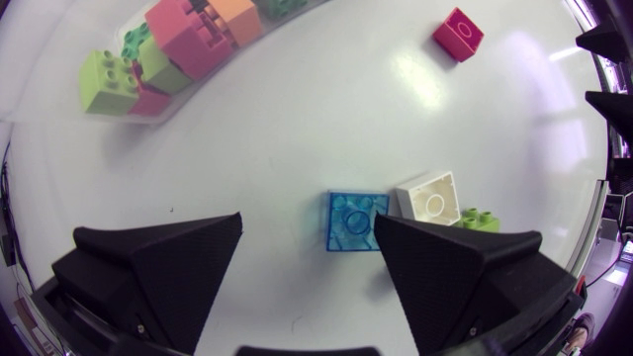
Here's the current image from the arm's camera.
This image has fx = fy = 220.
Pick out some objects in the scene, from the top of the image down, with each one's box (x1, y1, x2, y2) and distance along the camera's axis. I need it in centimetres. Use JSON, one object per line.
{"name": "orange toy block", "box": [205, 0, 262, 46], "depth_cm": 10.1}
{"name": "red toy block", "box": [145, 0, 232, 79], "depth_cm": 7.6}
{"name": "pink toy block", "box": [433, 8, 484, 62], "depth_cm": 11.7}
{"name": "pink toy block", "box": [181, 13, 233, 80], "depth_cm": 11.1}
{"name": "green toy block", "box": [137, 36, 192, 95], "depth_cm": 8.9}
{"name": "pink toy block", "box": [128, 62, 170, 116], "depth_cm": 10.4}
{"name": "white toy block", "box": [396, 171, 461, 225], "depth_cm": 11.2}
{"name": "blue toy block", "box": [326, 191, 390, 251], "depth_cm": 12.1}
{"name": "green toy block", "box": [454, 208, 500, 232], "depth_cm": 11.2}

